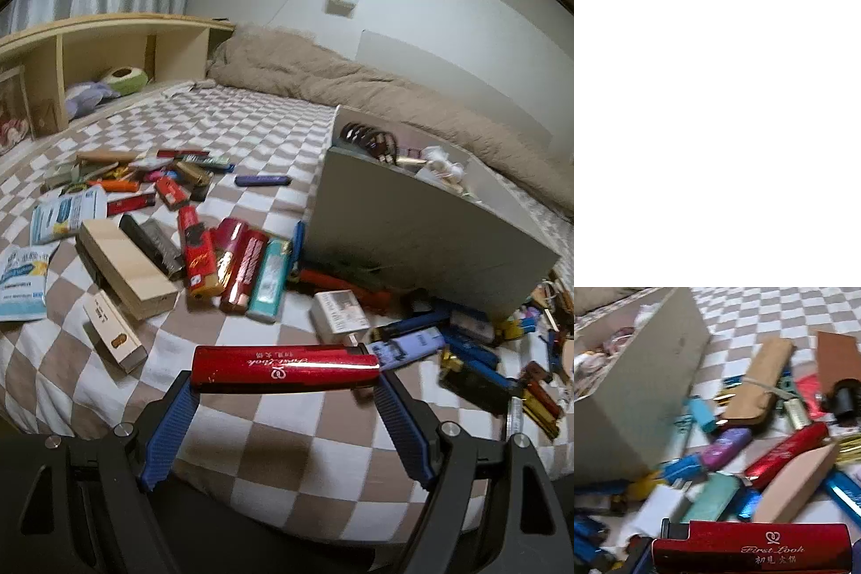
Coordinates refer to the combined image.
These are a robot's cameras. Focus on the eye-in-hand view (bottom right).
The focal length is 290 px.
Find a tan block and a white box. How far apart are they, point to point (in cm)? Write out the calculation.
Tan block: at (794, 487), depth ~ 20.8 cm
White box: at (622, 418), depth ~ 23.6 cm
Difference in the image plane ~ 15.7 cm
Depth difference = 23.6 - 20.8 = 2.8 cm
Straight-line distance = sqrt(difference in the image plane**2 + depth difference**2) = sqrt(15.7**2 + 2.8**2) = 15.9 cm
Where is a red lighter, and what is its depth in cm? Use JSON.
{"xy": [752, 549], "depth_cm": 10.6}
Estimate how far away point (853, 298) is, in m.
0.42
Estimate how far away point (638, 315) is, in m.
0.42
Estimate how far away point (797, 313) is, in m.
0.43
